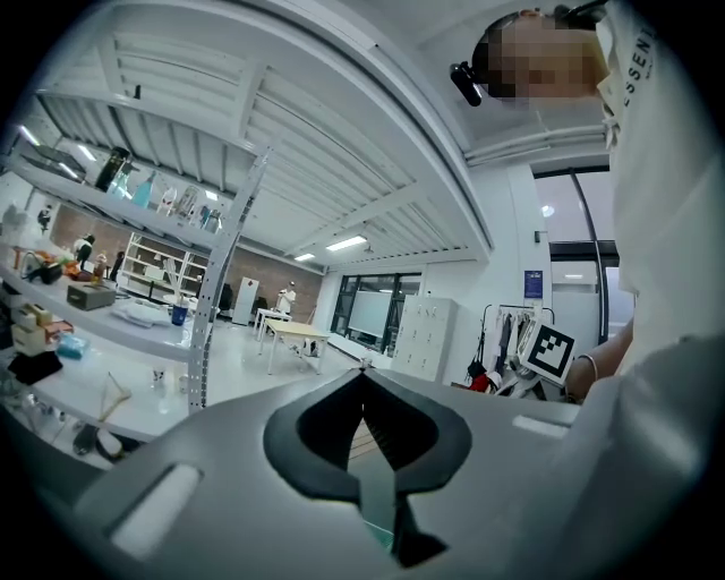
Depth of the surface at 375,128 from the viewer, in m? 1.033 metres
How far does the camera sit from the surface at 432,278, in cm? 353.5 centimetres
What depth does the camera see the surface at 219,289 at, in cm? 90.0 centimetres
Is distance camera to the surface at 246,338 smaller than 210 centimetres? no
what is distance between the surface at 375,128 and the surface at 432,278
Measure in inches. 119.9 inches
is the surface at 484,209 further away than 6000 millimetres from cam no
